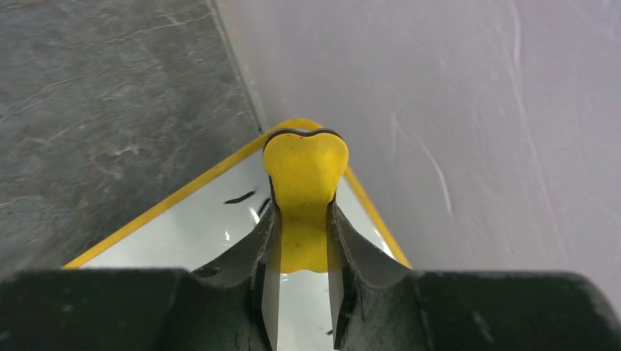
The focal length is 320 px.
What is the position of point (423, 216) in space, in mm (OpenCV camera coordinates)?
(106, 37, 291)

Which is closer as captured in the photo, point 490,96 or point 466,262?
point 490,96

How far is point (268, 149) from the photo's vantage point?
0.437 ft

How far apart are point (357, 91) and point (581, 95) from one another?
0.167m

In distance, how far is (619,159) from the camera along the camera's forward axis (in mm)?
183

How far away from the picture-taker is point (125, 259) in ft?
0.639

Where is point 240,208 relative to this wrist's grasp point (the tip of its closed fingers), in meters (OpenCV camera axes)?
(-0.040, 0.003, 0.045)

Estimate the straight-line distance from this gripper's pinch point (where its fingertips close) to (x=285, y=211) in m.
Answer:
0.011

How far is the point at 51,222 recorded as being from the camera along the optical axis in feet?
0.749

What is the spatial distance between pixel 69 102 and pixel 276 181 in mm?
214

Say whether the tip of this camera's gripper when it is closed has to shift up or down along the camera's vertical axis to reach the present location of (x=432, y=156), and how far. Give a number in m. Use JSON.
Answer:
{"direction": "up", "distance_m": 0.033}

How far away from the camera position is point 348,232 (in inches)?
4.24

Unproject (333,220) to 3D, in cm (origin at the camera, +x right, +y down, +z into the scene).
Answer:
(0.9, 1.7, 12.2)

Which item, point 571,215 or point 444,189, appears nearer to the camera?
point 571,215

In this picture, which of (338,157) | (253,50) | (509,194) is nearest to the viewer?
(338,157)

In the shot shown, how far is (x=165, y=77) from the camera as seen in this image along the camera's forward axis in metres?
0.296

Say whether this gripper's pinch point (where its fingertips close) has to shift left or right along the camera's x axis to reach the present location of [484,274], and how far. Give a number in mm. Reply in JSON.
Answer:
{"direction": "right", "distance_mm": 21}

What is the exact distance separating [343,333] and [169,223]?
14.4 cm

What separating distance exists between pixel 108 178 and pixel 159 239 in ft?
0.330

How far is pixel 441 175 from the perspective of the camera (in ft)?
0.873

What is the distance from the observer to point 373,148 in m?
0.309

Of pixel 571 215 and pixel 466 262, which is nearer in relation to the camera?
pixel 571 215

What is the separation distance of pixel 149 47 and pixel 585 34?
327mm

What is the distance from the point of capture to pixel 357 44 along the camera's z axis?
283 millimetres

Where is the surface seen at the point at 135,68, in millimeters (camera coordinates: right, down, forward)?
(-155, -97, 281)

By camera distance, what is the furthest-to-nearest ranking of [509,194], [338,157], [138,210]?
[138,210] → [509,194] → [338,157]
